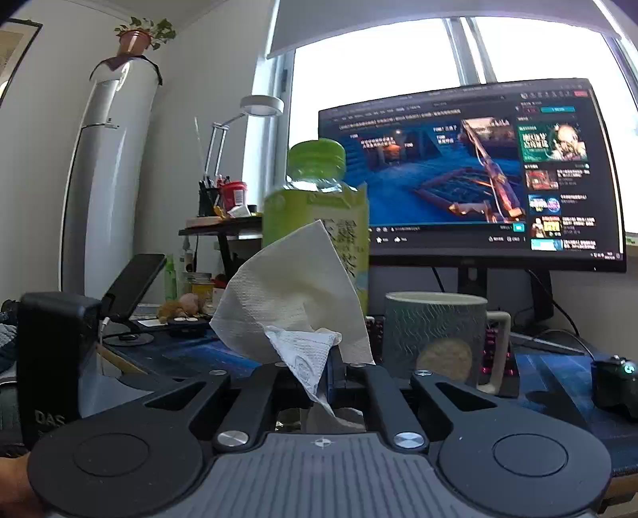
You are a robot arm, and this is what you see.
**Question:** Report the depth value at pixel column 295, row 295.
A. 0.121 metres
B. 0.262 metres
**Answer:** A

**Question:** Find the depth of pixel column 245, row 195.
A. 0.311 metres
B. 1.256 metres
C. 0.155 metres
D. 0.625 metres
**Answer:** D

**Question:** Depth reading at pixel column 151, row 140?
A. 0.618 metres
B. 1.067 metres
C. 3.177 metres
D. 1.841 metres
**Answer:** B

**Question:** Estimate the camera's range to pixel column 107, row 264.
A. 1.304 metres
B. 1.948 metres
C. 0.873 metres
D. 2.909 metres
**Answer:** C

